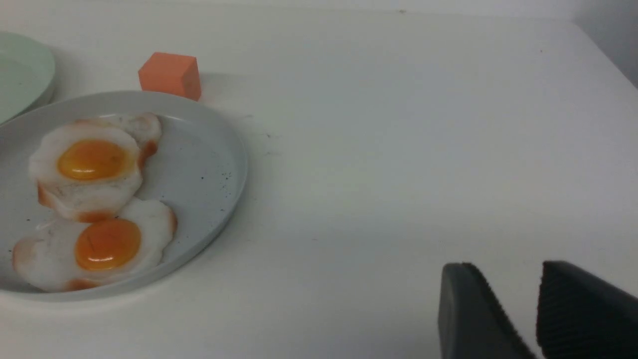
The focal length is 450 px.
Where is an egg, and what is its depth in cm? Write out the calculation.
Location: (92, 164)
Edges: (28, 162), (141, 180)
Span in the image = √((141 − 28)² + (180 − 162)²) = 114 px
True span ≈ 7.4 cm
Depth = focal length × true span / span in the image = 450 × 7.4 / 114 = 29.2 cm
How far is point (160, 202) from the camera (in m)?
0.304
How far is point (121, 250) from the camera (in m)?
0.270
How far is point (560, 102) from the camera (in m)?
0.444
